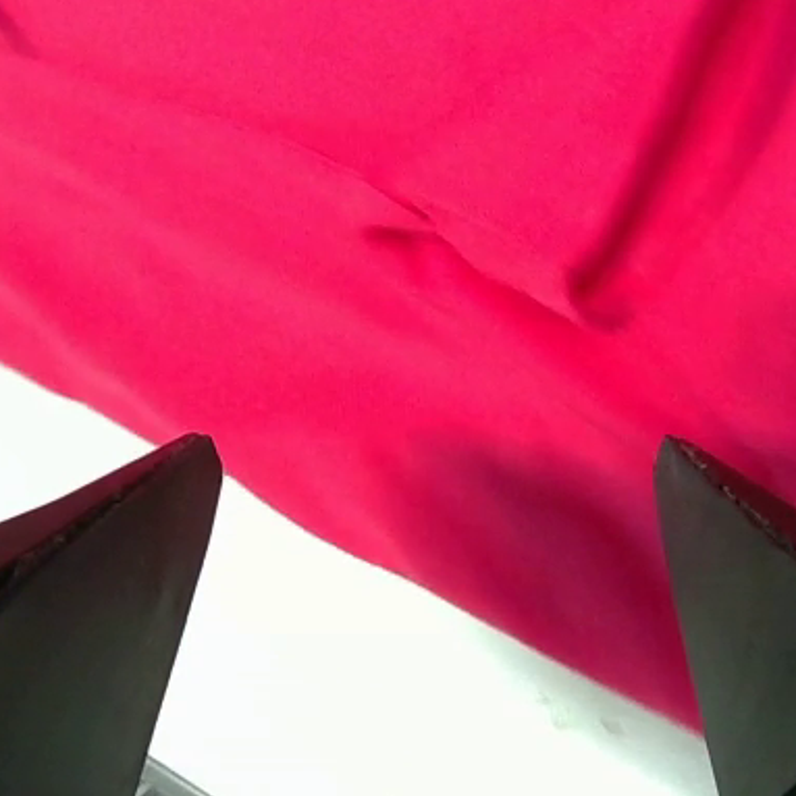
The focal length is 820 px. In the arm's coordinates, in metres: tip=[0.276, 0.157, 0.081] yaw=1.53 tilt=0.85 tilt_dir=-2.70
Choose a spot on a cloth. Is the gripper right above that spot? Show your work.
Cloth: pixel (435, 179)
Where the gripper would land: (567, 393)
Error right in the picture ≈ -0.038 m
Error up in the picture ≈ 0.054 m
Picture right, in the arm's axes = (cos(yaw), sin(yaw)) = (cos(1.53), sin(1.53)) = (0.041, 0.999)
Picture up, in the arm's axes = (-sin(yaw), cos(yaw)) = (-0.999, 0.041)
Move = error right · picture right + error up · picture up = -0.038 · (0.041, 0.999) + 0.054 · (-0.999, 0.041) = (-0.056, -0.036) m
New position = tip + move = (0.276, 0.157) + (-0.056, -0.036) = (0.220, 0.121) m
Distance to move = √((-0.056)² + (-0.036)²) = 0.067 m
Lined up (within 0.02 m)? 0.067 ≥ 0.02, so no
